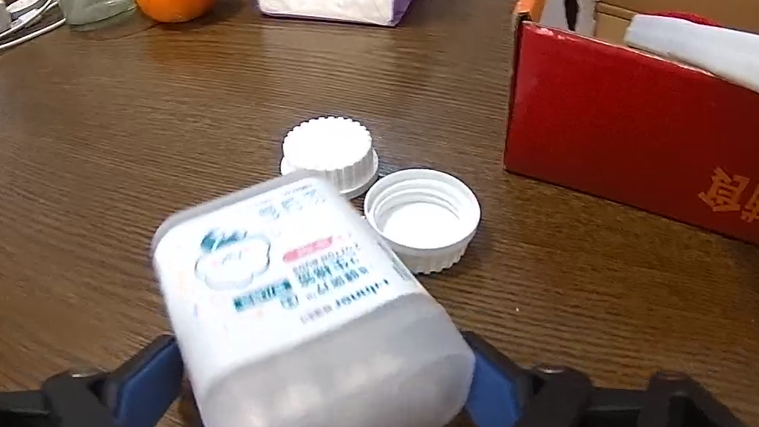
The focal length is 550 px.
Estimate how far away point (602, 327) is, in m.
0.167
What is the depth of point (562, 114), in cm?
19.4
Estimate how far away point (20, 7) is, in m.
0.451
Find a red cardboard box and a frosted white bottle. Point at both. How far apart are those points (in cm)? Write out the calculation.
Red cardboard box: pixel (607, 119), depth ≈ 18.5 cm
Frosted white bottle: pixel (319, 357), depth ≈ 11.2 cm
Difference in the image plane ≈ 12.7 cm
Depth difference = 18.5 - 11.2 = 7.3 cm
Distance = √(difference in the image plane² + depth difference²) = √(12.7² + 7.3²) = 14.6 cm
